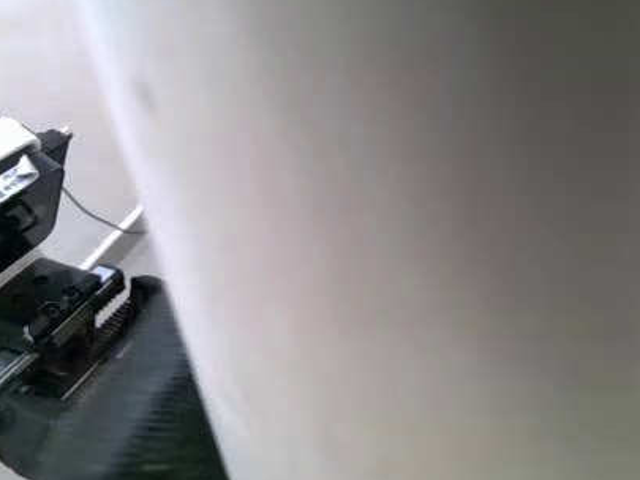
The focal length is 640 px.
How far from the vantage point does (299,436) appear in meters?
0.065

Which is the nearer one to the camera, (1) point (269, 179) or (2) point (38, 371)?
(1) point (269, 179)

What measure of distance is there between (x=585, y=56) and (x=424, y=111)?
12mm

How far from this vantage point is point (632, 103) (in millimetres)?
45

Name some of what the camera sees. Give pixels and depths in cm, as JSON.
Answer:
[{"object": "leg", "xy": [479, 177], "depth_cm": 4.8}]

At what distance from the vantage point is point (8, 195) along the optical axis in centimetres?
20.6

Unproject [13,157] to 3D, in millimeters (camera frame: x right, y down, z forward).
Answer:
(-100, -27, 212)

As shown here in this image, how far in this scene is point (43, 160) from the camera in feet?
0.709

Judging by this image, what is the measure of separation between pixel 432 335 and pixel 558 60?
2.5 cm

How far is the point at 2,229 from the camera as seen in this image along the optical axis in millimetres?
210

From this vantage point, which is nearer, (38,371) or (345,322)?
(345,322)

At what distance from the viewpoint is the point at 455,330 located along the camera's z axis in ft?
0.179

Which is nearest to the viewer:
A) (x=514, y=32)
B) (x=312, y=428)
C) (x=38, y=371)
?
(x=514, y=32)

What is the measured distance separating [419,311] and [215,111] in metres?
0.024

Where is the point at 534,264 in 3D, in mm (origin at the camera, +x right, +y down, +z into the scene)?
(17, 2, 51)

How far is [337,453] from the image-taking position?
0.064 m

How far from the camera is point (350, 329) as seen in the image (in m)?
0.057
